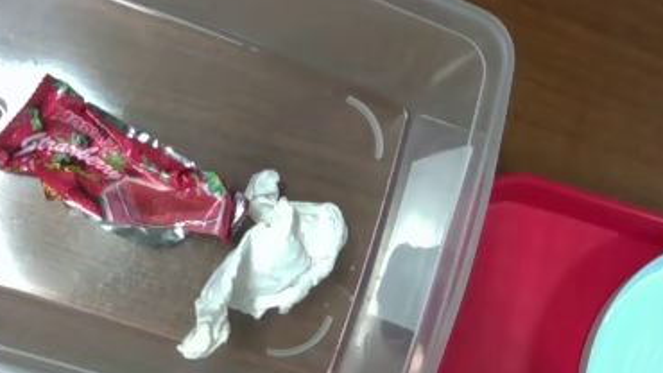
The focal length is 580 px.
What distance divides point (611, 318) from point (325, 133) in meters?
0.195

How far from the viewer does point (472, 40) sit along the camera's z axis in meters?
0.240

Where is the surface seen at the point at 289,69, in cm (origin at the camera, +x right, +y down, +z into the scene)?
(-2.3, -6.4, 32.0)

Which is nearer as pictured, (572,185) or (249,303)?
(249,303)

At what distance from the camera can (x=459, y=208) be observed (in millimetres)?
229

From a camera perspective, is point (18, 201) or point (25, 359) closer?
point (25, 359)

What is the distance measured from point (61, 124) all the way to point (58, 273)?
0.243ft

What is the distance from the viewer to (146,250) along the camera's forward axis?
0.294 metres

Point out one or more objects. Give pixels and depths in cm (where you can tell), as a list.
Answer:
- red snack wrapper [108,183]: 27.5 cm
- clear tub [457,119]
- tissue [269,253]: 27.1 cm

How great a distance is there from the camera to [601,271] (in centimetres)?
33.7

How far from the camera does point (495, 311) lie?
32.2 cm

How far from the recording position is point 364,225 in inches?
12.48

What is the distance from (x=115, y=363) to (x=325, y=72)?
179mm

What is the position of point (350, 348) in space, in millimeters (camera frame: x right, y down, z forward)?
(10, 86, 304)

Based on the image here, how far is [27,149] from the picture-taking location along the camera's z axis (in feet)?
0.888

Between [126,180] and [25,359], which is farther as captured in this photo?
[126,180]

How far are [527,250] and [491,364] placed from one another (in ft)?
0.222

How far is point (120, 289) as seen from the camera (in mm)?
290
